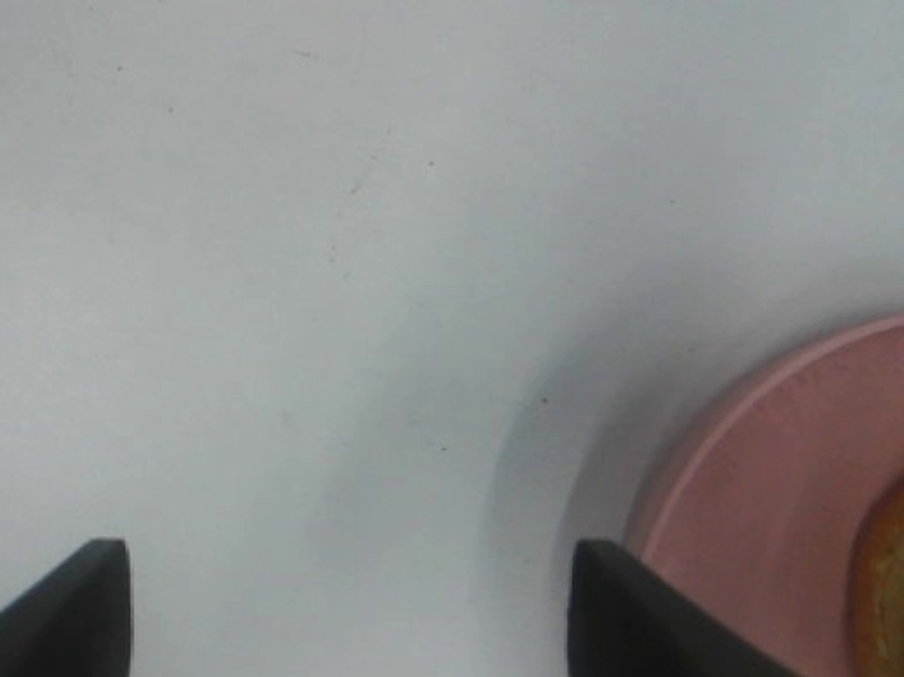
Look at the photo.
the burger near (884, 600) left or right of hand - right
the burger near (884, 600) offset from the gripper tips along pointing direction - 12 centimetres
